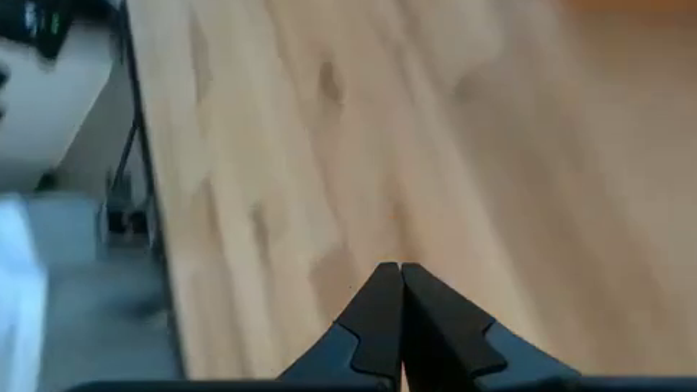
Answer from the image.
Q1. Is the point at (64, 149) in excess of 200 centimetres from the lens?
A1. Yes.

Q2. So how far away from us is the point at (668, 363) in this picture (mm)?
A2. 166 millimetres.

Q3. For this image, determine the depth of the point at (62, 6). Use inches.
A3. 28.0 inches.

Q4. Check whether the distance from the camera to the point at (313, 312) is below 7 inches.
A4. No.

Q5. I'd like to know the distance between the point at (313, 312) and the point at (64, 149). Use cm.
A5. 350.0 centimetres.

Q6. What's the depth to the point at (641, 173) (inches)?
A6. 7.0 inches.

